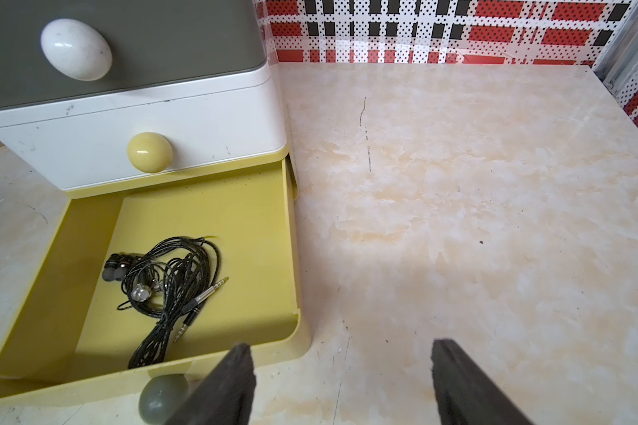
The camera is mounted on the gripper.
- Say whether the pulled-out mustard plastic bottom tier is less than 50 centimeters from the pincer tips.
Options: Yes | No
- Yes
